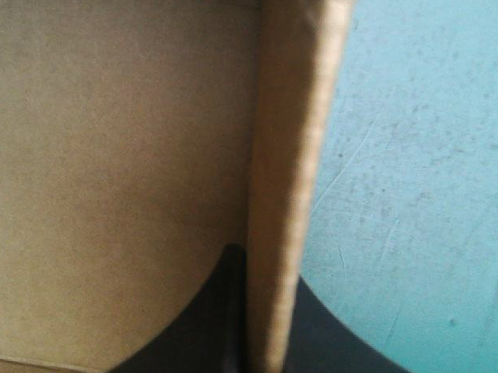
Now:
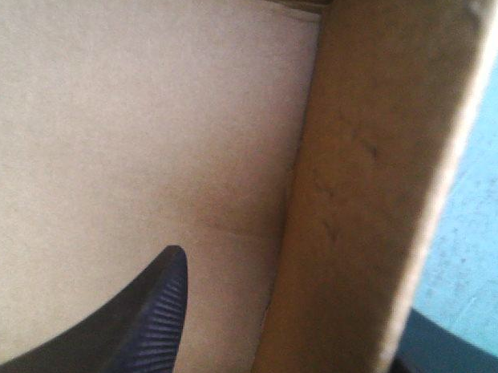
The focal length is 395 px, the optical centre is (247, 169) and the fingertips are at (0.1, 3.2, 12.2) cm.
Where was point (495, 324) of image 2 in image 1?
[417, 240]
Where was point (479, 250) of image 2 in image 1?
[394, 181]
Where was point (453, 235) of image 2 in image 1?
[372, 171]
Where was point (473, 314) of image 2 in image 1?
[399, 233]
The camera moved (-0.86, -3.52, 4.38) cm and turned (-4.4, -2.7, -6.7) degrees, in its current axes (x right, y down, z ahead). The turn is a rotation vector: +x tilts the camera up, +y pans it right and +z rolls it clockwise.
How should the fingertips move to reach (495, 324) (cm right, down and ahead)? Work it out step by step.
Same point in image 1: (417, 240)
Lens distortion: small
With the camera's turn undone = (417, 240) rotated by (4.4, 2.7, 6.7) degrees = (429, 231)
Shift in y = 231 - 324 = -93 px
Pixels from centre = 231 - 169 = 62 px
Depth = (focal length * move down - pixels from centre * move ahead) / shift = (395 * (-3.52) - 62 * 4.38) / (-93) = (-1390.4 - 271.56) / (-93) = -1661.96 / (-93) = 17.9 cm
Right of the camera ~ 11.1 cm
Down from the camera ~ 6.9 cm
From the fingertips = (right, down, depth) - fingertips = (11.1, 6.9, 17.9) - (0.1, 3.2, 12.2) = (11.0, 3.7, 5.7) cm
Is that point where the fingertips would close? no
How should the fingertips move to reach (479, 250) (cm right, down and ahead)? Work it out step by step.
Same point in image 1: (394, 181)
Lens distortion: small
With the camera's turn undone = (394, 181) rotated by (4.4, 2.7, 6.7) degrees = (415, 169)
Shift in y = 169 - 250 = -81 px
Pixels from centre = 169 - 169 = 0 px
Depth = (focal length * move down - pixels from centre * move ahead) / shift = (395 * (-3.52) - 0 * 4.38) / (-81) = (-1390.4 - 0) / (-81) = -1390.4 / (-81) = 17.2 cm
Right of the camera ~ 9.9 cm
Down from the camera ~ 3.5 cm
From the fingertips = (right, down, depth) - fingertips = (9.9, 3.5, 17.2) - (0.1, 3.2, 12.2) = (9.8, 0.3, 5.0) cm
Is that point where the fingertips would close? no
